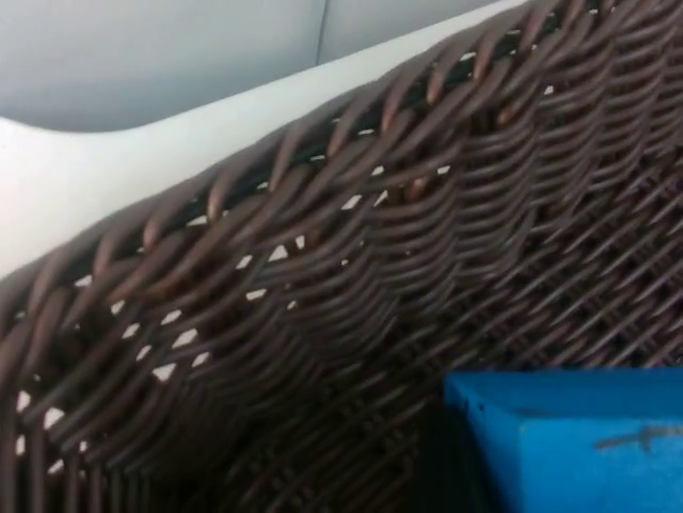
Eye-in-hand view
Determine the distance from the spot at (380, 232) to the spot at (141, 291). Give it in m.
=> Close to 0.051 meters.
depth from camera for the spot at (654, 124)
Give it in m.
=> Roughly 0.188 meters.
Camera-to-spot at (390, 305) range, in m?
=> The camera is 0.158 meters from the spot at (390, 305).
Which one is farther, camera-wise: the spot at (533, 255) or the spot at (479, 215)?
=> That's the spot at (533, 255).
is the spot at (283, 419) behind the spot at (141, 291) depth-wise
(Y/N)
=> Y.
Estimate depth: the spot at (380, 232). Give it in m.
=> The depth is 0.135 meters.
